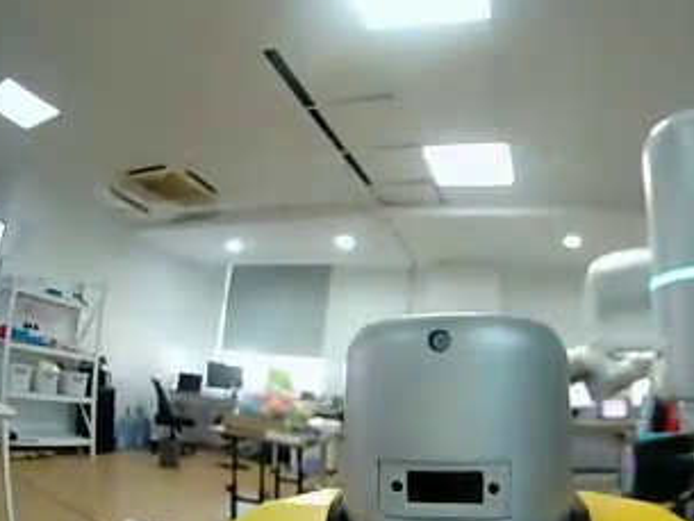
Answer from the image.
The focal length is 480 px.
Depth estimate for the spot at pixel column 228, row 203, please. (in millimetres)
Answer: 4651 mm
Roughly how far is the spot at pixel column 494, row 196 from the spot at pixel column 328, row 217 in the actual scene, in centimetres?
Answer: 156.0 cm
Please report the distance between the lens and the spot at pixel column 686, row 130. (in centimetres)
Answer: 23.9 cm
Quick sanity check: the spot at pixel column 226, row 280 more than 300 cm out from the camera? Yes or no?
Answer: yes
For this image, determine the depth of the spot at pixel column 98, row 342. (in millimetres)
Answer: 4464 mm
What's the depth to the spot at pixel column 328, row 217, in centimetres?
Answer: 455.7 cm
